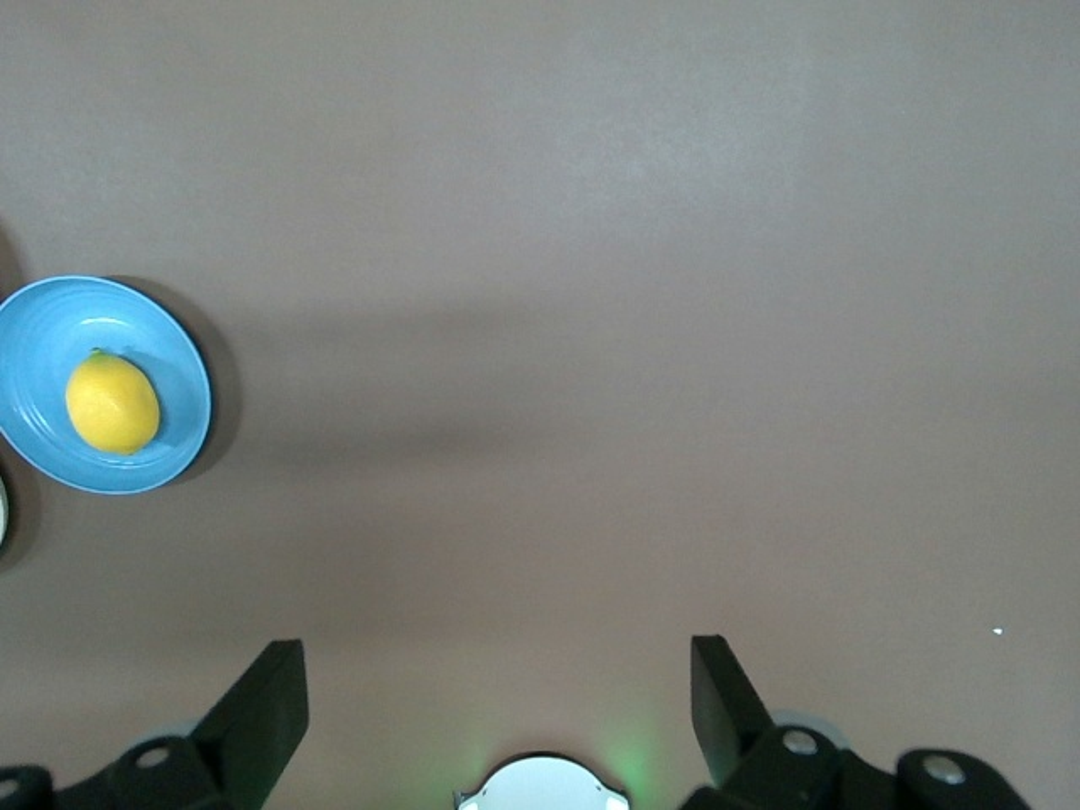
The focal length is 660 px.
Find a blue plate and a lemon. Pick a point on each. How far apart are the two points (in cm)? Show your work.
Blue plate: at (64, 316), depth ≈ 56.4 cm
Lemon: at (110, 397), depth ≈ 53.5 cm
Offset in the image plane ≈ 9.3 cm
Depth offset = 56.4 - 53.5 = 2.9 cm
Distance = sqrt(offset in the image plane^2 + depth offset^2) = sqrt(9.3^2 + 2.9^2) = 9.7 cm
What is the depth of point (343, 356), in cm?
58.5
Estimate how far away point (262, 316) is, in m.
0.576
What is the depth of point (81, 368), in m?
0.539
